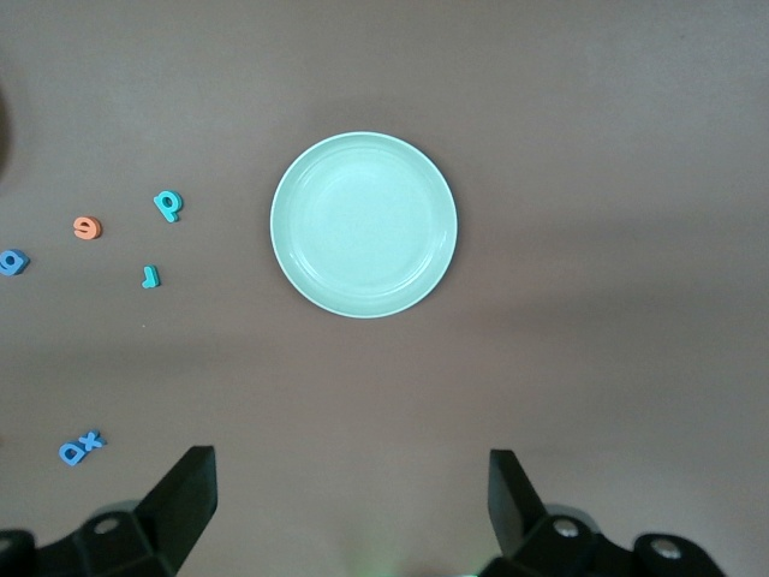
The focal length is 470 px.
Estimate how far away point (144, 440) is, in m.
0.609
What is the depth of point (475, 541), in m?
0.640
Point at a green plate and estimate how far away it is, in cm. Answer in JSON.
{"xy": [364, 225], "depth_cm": 51.3}
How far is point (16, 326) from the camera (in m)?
0.565
